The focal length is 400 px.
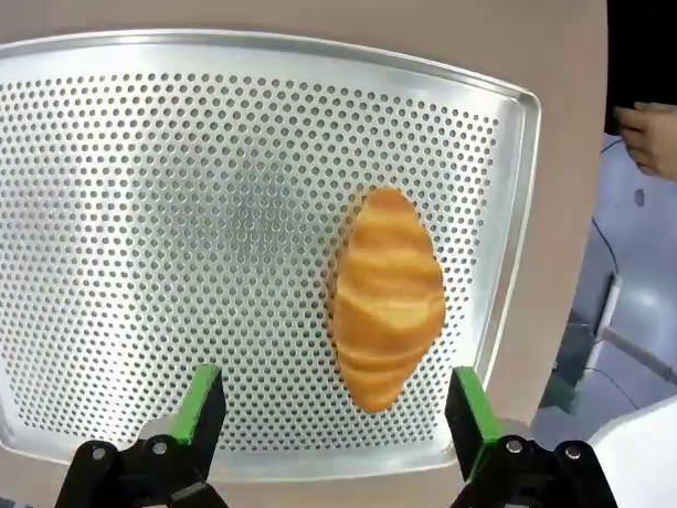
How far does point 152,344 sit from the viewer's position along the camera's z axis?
0.237 m

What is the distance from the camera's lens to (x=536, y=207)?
271 millimetres

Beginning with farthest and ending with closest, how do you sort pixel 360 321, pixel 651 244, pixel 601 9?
pixel 651 244, pixel 601 9, pixel 360 321

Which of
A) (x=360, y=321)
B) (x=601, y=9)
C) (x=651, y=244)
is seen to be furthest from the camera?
(x=651, y=244)

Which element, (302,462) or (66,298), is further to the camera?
(302,462)

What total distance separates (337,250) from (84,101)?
0.184 metres

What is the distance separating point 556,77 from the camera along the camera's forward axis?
24.8 cm

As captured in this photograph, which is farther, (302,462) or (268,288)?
(302,462)

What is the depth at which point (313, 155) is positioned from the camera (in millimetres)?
228

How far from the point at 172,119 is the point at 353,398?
207 mm

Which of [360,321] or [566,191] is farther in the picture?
[566,191]

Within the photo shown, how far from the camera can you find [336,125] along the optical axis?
22.9 cm

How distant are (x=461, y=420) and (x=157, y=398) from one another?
21.7 centimetres

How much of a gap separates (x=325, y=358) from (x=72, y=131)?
22.0cm

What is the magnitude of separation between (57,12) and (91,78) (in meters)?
0.059

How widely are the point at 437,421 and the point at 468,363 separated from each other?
57 mm

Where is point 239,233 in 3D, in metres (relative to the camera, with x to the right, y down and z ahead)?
(-0.059, -0.012, 0.233)

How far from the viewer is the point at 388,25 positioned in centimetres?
21.8

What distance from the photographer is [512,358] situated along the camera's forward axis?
30.3 centimetres

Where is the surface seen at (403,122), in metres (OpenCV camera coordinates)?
(0.040, -0.081, 0.234)

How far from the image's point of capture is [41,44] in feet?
0.552

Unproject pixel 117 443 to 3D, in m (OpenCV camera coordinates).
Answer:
(-0.170, 0.145, 0.249)

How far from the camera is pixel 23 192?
197mm
